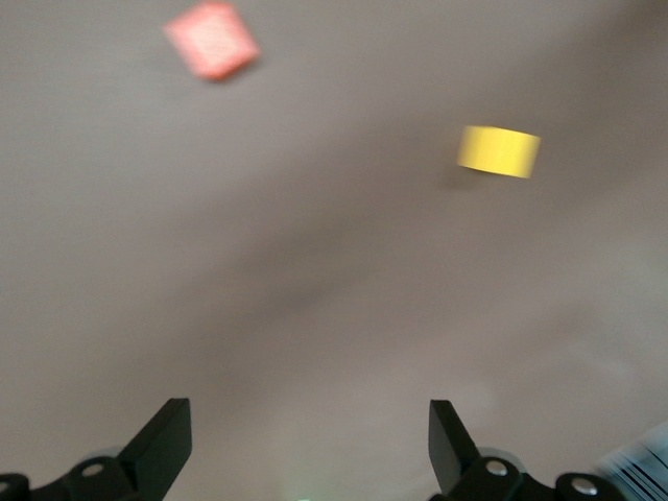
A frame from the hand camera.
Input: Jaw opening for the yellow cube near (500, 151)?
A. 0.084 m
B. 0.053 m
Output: B.
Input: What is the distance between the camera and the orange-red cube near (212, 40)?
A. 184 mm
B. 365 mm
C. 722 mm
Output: B.
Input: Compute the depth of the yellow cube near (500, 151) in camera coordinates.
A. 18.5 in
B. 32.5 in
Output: A.
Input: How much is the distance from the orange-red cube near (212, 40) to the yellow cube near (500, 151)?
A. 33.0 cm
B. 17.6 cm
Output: A.
